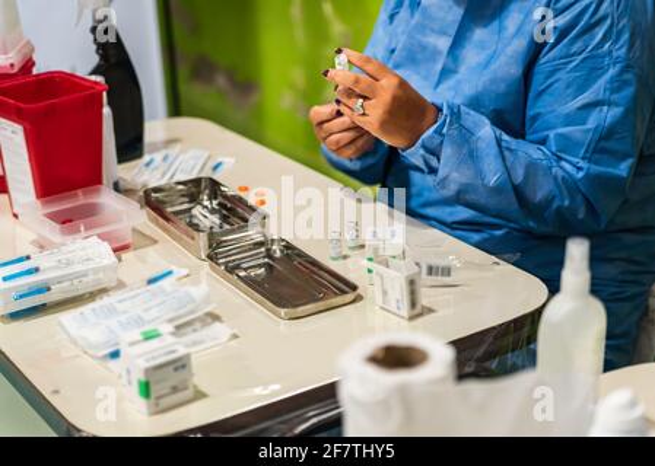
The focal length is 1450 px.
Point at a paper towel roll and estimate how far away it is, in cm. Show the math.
Position in the image: (394, 383)
Edges: (345, 418), (448, 345)
Apparent size = sqrt((448 - 345)^2 + (418 - 345)^2) = 126 px
Real size: about 10.8 cm
Distance = focal length * real size / apparent size = 1450 * 10.8 / 126 = 124.3 cm
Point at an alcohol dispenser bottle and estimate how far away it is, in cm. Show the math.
Position in the image: (120, 88)
Edges: (99, 9), (136, 158)
Apparent size = sqrt((136 - 99)^2 + (158 - 9)^2) = 154 px
Real size: about 23.2 cm
Distance = focal length * real size / apparent size = 1450 * 23.2 / 154 = 218.4 cm
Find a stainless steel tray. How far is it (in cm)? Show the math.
Position in the image: (280, 277)
Edges: (210, 251), (353, 300)
Apparent size = sqrt((353 - 210)^2 + (300 - 251)^2) = 151 px
Real size: about 18.4 cm
Distance = focal length * real size / apparent size = 1450 * 18.4 / 151 = 176.7 cm
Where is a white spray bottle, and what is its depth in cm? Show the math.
Position in the image: (574, 322)
Edges: (569, 376), (579, 239)
Apparent size = sqrt((579 - 569)^2 + (376 - 239)^2) = 137 px
Real size: about 13.1 cm
Distance = focal length * real size / apparent size = 1450 * 13.1 / 137 = 138.6 cm
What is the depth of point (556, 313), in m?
1.38
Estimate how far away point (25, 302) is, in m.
1.69
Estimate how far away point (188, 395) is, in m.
1.51
